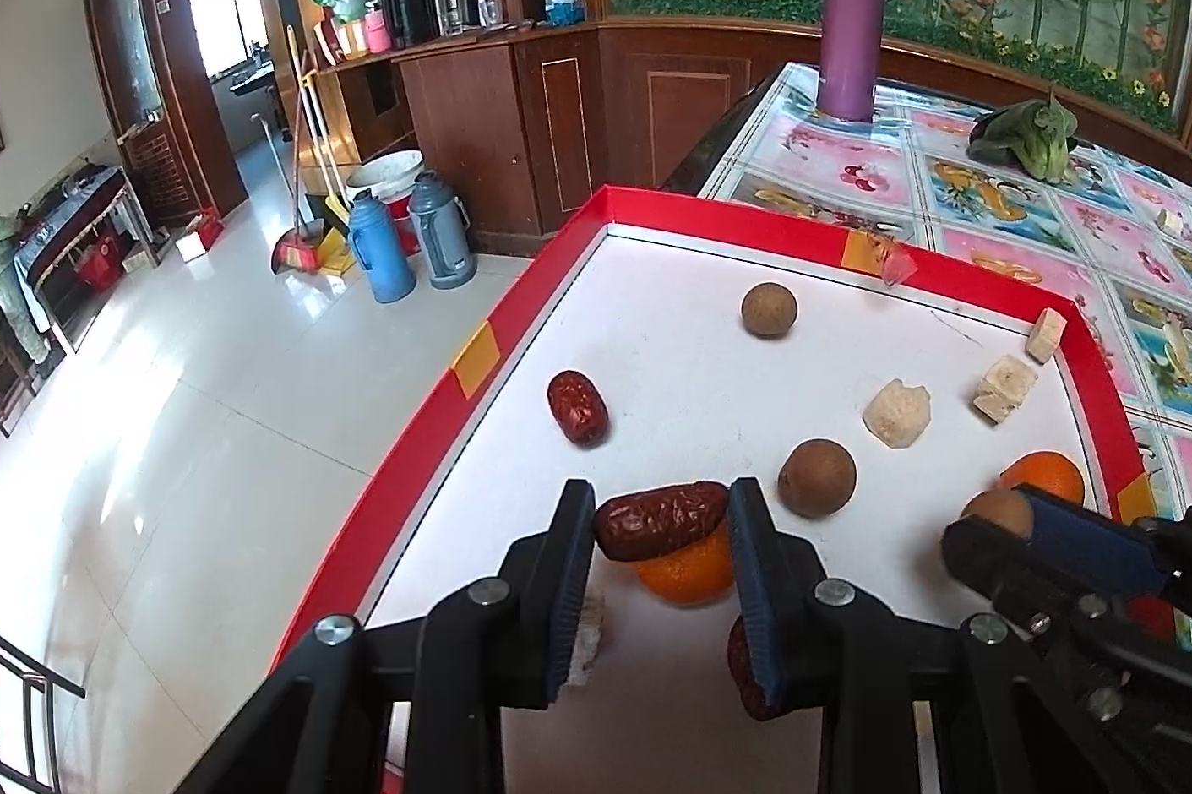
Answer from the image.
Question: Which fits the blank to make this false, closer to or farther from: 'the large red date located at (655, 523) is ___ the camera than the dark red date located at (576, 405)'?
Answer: farther from

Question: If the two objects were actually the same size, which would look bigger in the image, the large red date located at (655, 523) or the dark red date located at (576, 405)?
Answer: the large red date

